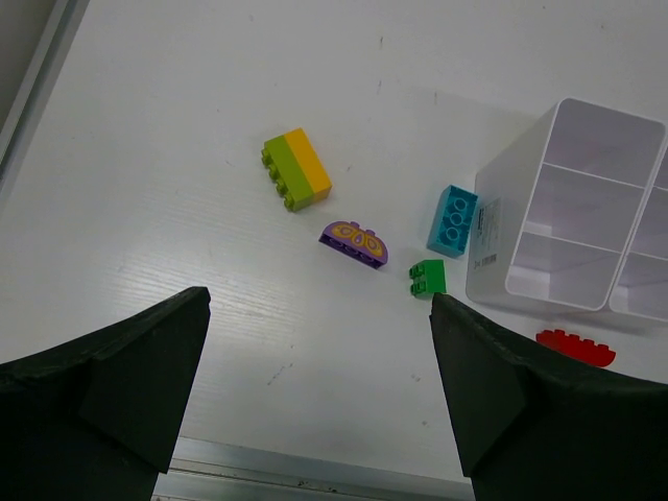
Query: what is distance of the spot at pixel <132, 212> to the camera
A rough figure will do. Spell it out.
Result: thirty-seven centimetres
Query: Less than 5 centimetres between the lens and the spot at pixel <130, 388>? Answer yes or no.
Result: no
Query: Is the spot at pixel <667, 111> or the spot at pixel <200, 192> the nearer one?
Result: the spot at pixel <200, 192>
